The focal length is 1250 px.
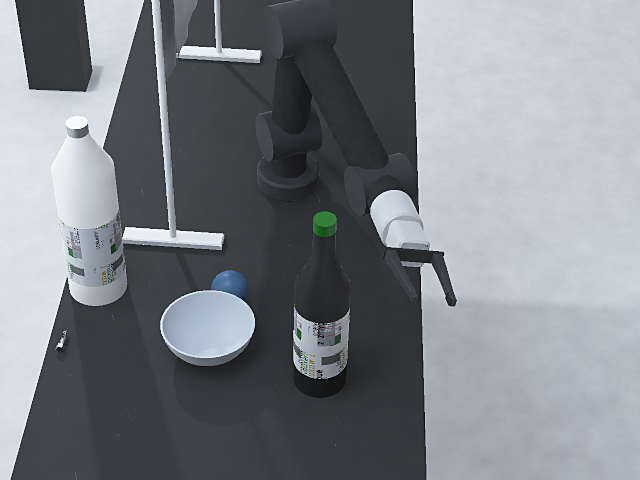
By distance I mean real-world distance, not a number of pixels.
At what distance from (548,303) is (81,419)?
5.218ft

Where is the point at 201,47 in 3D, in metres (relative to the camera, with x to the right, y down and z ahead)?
(-0.228, -0.370, 2.396)

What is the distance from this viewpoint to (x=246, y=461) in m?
1.672

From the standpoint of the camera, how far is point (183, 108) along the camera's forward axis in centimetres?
226.7

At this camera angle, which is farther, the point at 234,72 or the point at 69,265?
the point at 234,72

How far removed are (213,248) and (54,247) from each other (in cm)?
127.0

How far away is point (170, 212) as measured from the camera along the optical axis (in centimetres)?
195.0

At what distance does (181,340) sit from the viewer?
1.823 meters

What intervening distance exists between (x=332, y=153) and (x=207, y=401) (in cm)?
59.9

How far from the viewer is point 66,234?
5.914ft

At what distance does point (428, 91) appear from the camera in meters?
3.694

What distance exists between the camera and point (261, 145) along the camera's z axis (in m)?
2.053

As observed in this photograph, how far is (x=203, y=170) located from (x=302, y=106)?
0.262 m

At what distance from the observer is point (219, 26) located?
2.343 m

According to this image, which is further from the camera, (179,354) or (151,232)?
(151,232)

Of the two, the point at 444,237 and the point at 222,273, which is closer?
the point at 222,273

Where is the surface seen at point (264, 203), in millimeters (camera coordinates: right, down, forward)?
(-92, -61, 2072)
